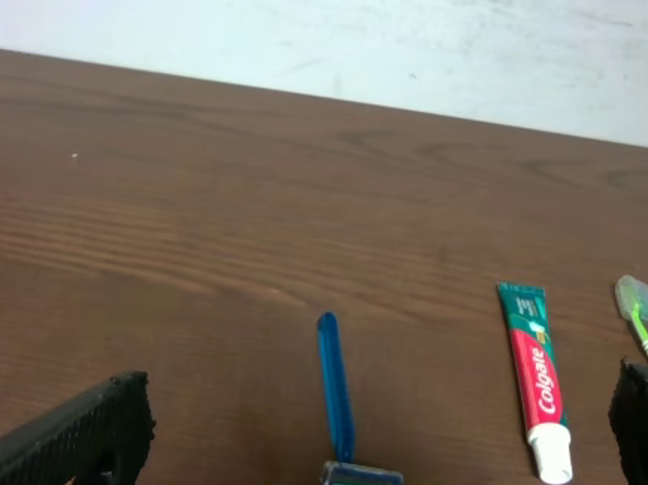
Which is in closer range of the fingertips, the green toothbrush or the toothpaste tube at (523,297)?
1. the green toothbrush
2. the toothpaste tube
2
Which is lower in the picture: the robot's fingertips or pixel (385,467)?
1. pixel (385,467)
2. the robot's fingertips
1
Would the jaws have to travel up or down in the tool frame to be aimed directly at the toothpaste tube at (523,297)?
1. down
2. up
1
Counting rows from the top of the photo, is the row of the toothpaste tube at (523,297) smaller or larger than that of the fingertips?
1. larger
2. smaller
2
